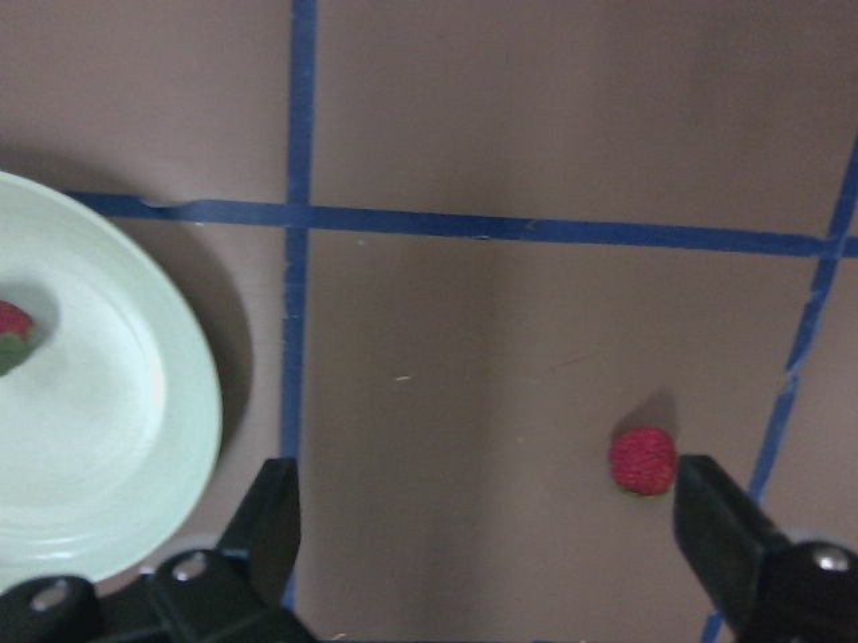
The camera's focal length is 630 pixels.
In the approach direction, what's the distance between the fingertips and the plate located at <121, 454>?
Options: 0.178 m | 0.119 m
0.119 m
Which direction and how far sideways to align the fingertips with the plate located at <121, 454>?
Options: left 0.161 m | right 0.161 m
left 0.161 m
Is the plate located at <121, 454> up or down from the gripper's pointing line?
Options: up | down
down
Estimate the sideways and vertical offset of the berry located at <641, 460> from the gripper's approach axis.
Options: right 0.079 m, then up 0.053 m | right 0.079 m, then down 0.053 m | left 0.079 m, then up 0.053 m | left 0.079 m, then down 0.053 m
right 0.079 m, then down 0.053 m
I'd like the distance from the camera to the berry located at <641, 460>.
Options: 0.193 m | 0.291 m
0.291 m
